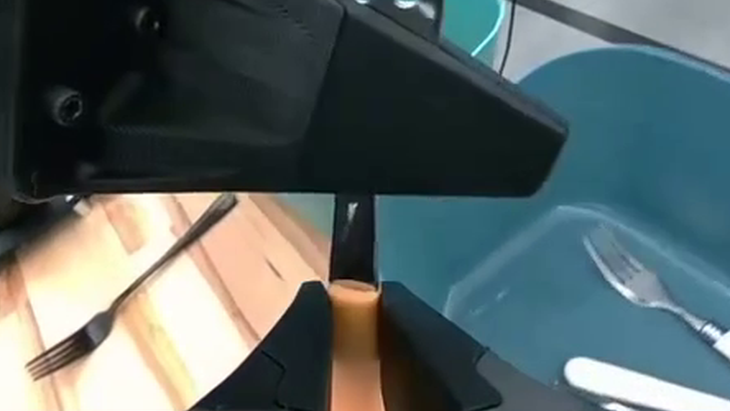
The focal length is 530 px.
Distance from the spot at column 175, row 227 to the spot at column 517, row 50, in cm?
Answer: The distance is about 153.9cm.
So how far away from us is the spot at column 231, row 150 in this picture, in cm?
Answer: Estimated at 8.6cm.
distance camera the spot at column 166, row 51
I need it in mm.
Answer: That's 83mm.
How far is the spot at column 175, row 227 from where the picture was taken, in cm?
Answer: 44.7cm from the camera.
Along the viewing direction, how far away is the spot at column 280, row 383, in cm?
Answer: That's 6.4cm.
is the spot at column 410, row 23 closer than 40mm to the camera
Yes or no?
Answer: no
